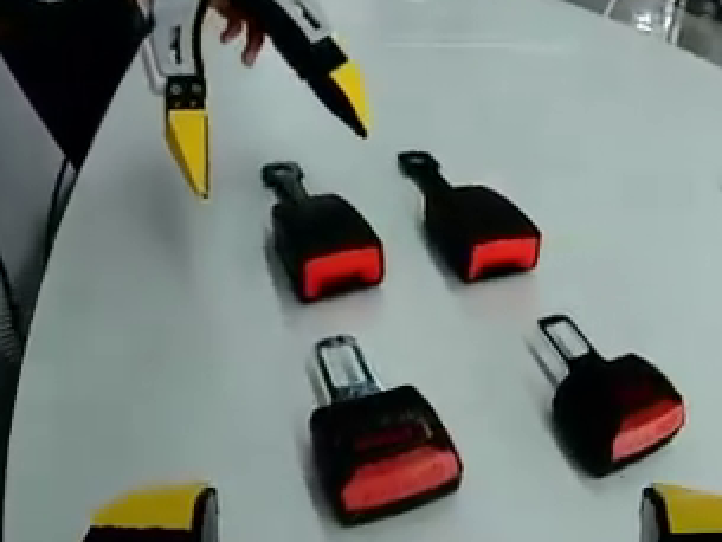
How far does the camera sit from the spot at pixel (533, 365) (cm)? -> 24.9 centimeters
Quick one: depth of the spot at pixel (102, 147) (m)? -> 0.448 meters
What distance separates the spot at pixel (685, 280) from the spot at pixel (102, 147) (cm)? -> 53.1 centimeters
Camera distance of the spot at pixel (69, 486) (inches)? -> 7.2 inches
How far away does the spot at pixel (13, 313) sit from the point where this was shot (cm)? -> 27.7 centimeters
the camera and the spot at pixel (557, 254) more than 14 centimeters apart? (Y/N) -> Y
